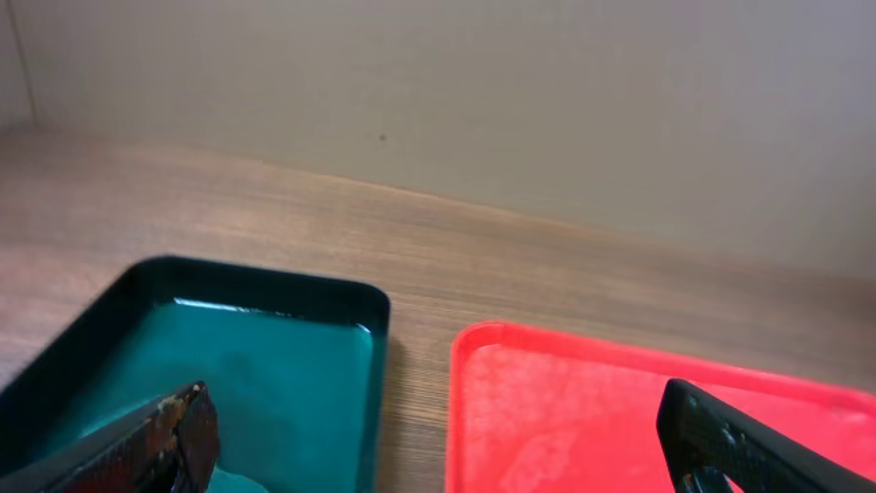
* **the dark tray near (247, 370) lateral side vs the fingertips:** Left.
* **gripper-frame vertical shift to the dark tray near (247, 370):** 13 centimeters down.
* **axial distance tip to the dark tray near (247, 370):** 16 centimeters.
